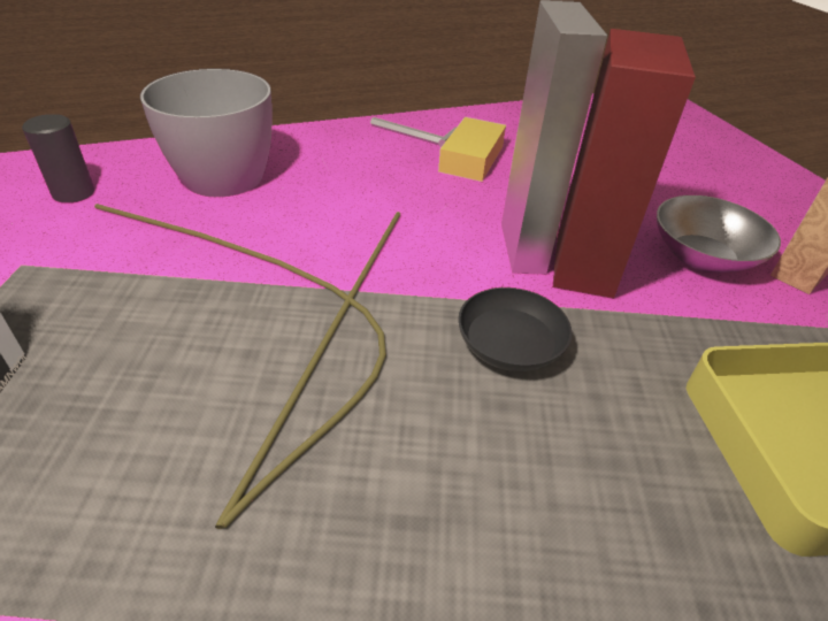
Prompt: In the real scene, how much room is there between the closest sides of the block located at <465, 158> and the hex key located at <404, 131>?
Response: Approximately 4 millimeters

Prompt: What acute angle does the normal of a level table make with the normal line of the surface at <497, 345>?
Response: Approximately 0°

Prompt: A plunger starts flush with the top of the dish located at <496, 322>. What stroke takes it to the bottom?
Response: Approximately 12 millimeters

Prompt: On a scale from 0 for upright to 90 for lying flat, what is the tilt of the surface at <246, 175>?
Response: Approximately 19°

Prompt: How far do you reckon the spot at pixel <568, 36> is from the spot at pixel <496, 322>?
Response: Approximately 167 millimeters

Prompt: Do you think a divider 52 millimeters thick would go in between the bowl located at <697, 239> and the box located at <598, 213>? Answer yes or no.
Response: No

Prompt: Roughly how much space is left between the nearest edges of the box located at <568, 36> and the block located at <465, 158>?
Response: Approximately 69 millimeters

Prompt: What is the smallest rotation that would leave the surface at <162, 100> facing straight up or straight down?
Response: Approximately 86°

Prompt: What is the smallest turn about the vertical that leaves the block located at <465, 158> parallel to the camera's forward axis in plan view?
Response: Approximately 18°

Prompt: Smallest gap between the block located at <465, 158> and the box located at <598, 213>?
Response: Approximately 95 millimeters

